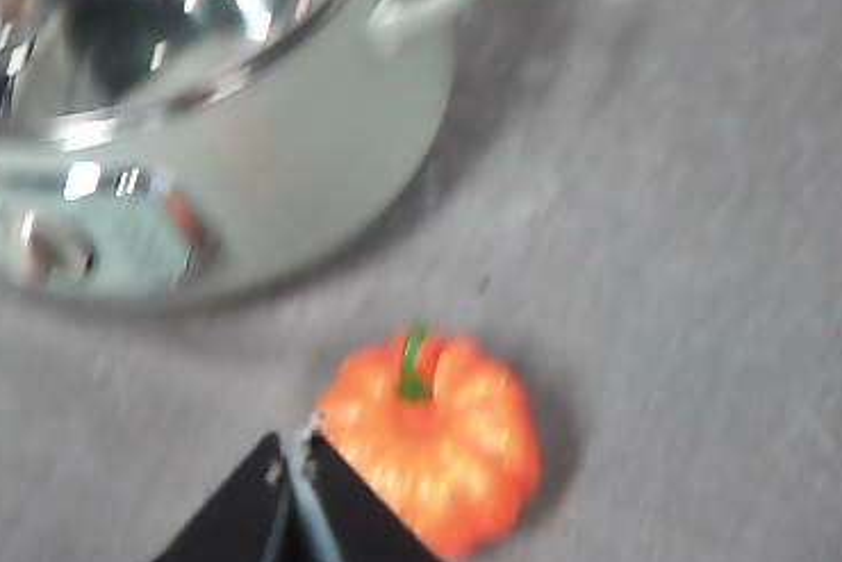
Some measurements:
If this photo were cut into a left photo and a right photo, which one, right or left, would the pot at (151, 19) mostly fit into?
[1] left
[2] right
[1]
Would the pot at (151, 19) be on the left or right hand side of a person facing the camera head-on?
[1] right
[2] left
[1]
